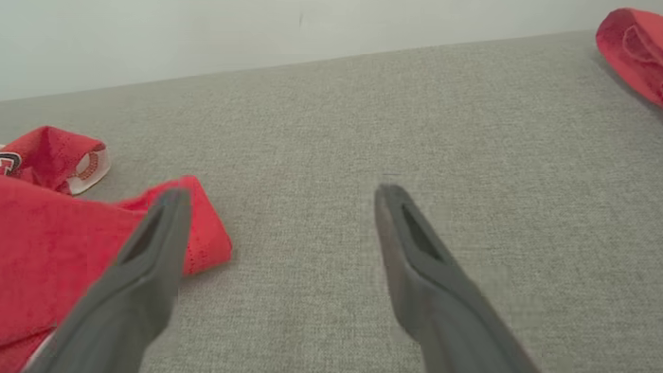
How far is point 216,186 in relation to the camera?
266mm

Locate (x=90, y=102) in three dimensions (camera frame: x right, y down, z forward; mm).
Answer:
(-223, -78, 417)

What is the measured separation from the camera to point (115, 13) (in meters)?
0.58

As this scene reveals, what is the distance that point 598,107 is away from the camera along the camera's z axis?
278 millimetres

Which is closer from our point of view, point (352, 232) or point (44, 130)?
point (352, 232)

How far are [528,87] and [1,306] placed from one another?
31.3cm

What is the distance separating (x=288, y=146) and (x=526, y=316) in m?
0.17

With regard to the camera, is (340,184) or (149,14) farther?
(149,14)

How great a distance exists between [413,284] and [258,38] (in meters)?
0.54

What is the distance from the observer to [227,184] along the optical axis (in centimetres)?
26.6

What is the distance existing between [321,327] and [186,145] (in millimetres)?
178

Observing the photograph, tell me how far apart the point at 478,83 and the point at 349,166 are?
0.408 feet

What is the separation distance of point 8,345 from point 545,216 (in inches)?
9.24

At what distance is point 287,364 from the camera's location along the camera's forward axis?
175 millimetres

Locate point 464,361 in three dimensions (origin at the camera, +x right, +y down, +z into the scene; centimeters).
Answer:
(2.0, 2.6, 7.1)

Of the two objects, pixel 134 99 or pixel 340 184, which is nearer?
pixel 340 184

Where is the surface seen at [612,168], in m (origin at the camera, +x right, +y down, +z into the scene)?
(0.136, -0.009, 0.233)

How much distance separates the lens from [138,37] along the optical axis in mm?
592

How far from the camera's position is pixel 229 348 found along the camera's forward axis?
0.599 feet

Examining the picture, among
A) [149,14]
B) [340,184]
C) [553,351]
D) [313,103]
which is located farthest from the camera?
[149,14]

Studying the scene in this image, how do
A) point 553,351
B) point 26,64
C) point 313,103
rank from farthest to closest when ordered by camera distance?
1. point 26,64
2. point 313,103
3. point 553,351

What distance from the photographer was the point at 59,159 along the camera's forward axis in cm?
26.8

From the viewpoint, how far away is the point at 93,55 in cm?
61.2
